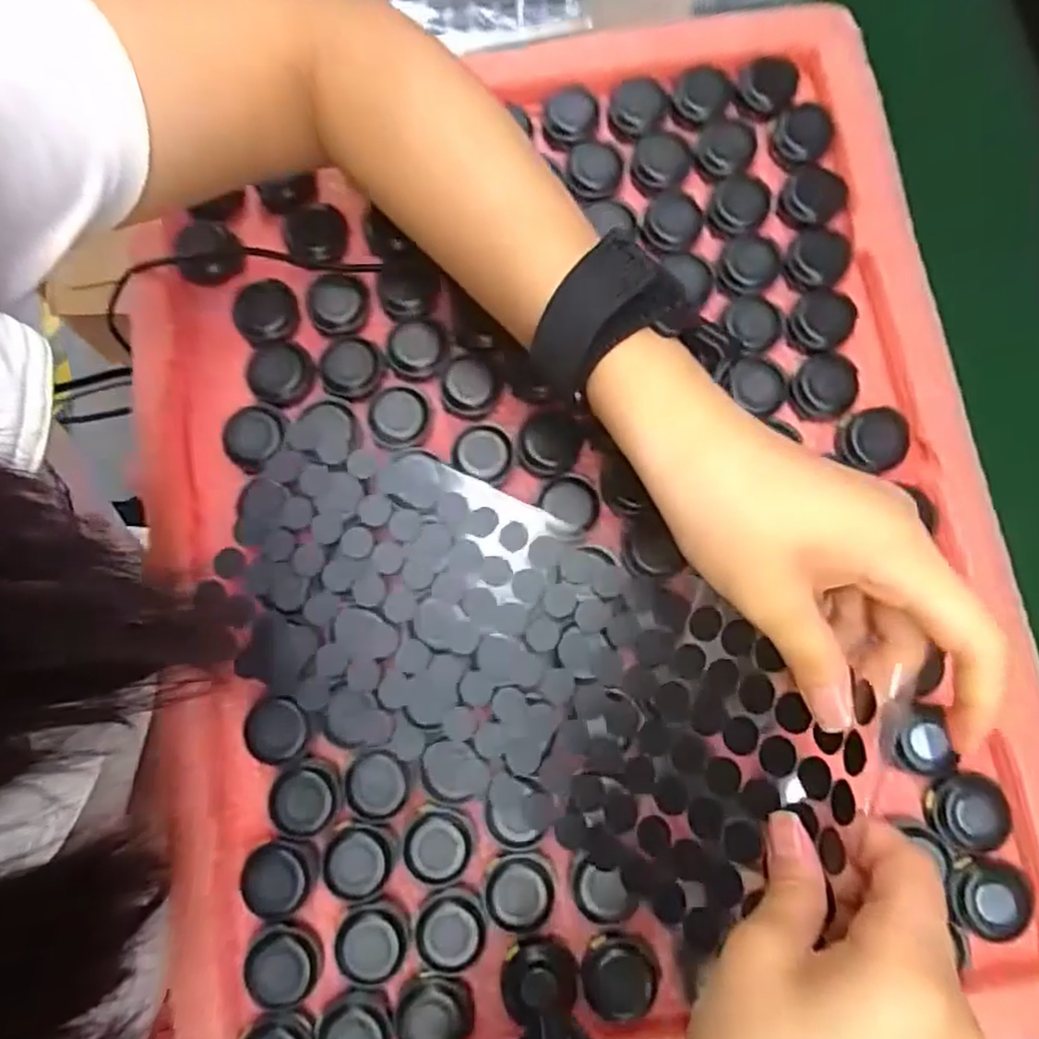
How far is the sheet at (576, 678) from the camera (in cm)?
28.1
